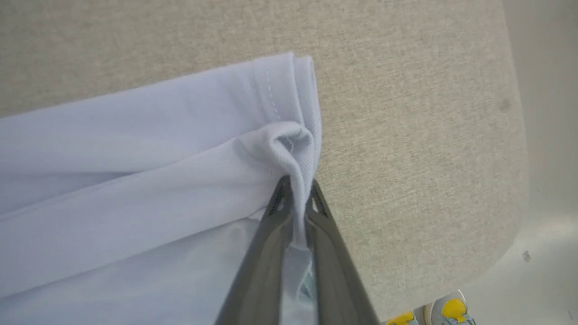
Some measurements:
**Question:** Which of the hem at (289, 136) or point (492, 51) is the shorter distance from the camera?
**Answer:** The hem at (289, 136)

**Question:** Identify whichever of point (190, 132) and point (426, 206) lies farther from the camera.
**Answer:** Point (426, 206)

**Question:** I want to know how far point (409, 243) is from the camera.
**Answer:** About 139 mm

**Question:** In terms of distance to the camera, which is greater: point (118, 220) or point (405, 171)?
**Answer:** Point (405, 171)

**Question:** Let me know the depth of point (388, 109).
**Answer:** About 129 mm

**Question:** Please determine how far apart the hem at (289, 136) and point (409, 243) are.
**Answer:** About 106 mm

**Question:** Roughly how far is point (388, 109) from point (118, 220) in the actual scene?
**Answer:** About 152 mm

